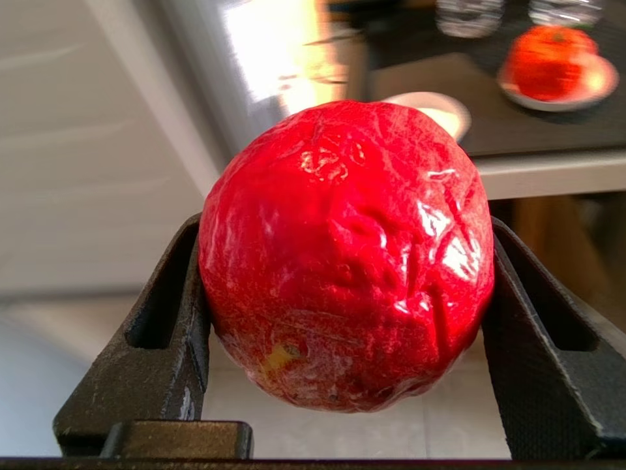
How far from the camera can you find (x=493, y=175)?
414 mm

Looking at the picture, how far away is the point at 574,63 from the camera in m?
0.411

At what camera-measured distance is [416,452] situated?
0.992 metres

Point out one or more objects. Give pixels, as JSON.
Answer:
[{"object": "empty white plate", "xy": [432, 111]}, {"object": "orange-red fruit", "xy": [548, 61]}, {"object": "shiny red apple", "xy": [346, 274]}]

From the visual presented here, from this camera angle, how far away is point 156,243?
0.396m
